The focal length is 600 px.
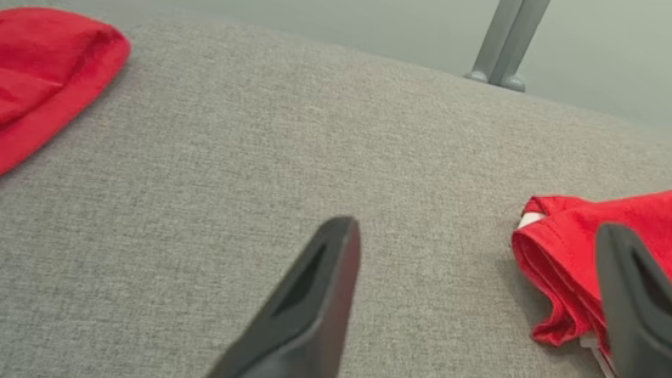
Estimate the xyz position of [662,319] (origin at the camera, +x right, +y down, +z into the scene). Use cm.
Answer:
(4.7, 1.9, 7.7)

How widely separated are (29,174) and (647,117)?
0.750m

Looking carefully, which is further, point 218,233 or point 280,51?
point 280,51

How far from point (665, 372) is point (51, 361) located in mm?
189

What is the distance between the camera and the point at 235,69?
0.361 m

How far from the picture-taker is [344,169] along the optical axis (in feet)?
1.010

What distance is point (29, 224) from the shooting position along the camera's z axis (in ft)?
0.794

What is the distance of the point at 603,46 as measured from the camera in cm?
70.9

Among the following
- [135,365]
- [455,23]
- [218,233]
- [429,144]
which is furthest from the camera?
[455,23]

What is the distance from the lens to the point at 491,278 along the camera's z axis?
0.270m

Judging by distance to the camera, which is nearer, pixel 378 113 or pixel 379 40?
pixel 378 113

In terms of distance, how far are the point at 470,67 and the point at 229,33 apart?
1.439ft

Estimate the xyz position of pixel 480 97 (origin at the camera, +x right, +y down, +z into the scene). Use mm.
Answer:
(105, -67, 422)

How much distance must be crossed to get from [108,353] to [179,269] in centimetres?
4.1

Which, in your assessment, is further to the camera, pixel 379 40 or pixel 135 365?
pixel 379 40

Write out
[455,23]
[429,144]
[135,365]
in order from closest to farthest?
[135,365] < [429,144] < [455,23]

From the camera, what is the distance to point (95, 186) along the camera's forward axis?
264 millimetres

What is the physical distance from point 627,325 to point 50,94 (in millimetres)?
263

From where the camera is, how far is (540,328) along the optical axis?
24.8 centimetres

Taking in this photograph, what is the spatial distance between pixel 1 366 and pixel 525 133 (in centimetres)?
31.2

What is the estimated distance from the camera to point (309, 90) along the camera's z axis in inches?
14.21

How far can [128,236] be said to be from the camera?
0.247m

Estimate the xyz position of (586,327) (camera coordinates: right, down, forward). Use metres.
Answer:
(0.108, 0.061, 0.241)
